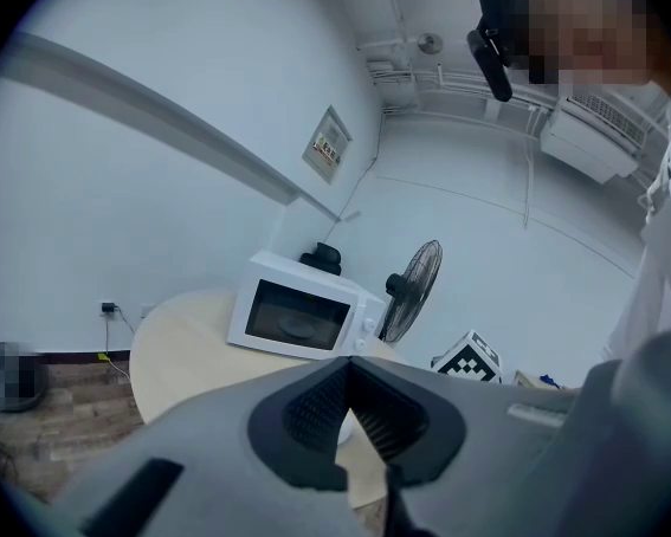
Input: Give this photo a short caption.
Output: Gripper facing a microwave on a table
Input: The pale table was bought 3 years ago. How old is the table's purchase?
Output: The table was bought 3 years ago.
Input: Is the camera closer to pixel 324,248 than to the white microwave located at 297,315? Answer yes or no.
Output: No
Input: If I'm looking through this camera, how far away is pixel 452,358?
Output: 0.18 meters
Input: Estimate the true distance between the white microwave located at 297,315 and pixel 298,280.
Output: 0.10 meters
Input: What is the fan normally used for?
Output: Moving air to cool people
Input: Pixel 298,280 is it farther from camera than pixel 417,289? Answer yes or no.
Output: No
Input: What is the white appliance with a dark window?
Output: It is a microwave.
